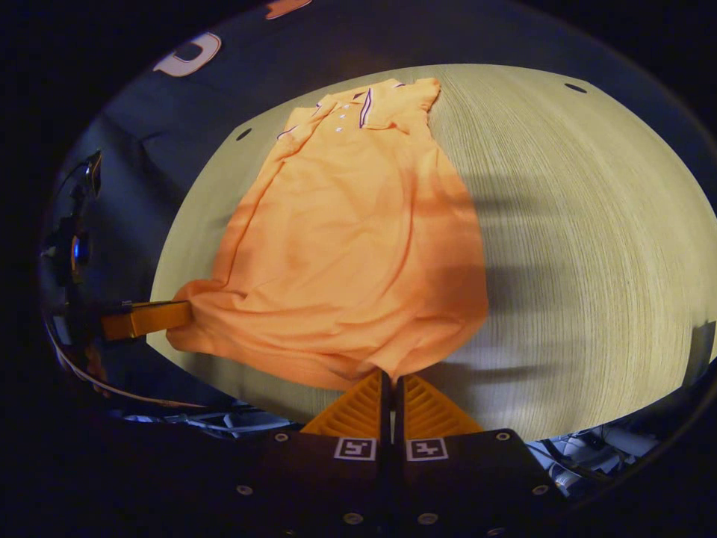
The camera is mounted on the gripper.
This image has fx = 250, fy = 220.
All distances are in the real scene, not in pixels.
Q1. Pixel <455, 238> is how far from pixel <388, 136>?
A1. 17.6 centimeters

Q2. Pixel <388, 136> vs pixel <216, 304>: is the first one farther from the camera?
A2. yes

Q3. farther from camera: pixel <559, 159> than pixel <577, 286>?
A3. yes

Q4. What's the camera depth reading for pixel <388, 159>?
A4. 22.4 centimeters

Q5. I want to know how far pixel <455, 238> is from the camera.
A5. 16.9 centimeters

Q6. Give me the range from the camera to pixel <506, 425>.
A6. 10.5 centimeters

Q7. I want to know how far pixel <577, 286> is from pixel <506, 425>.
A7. 12.5 centimeters

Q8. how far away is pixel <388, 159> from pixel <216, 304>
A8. 24.2 centimeters

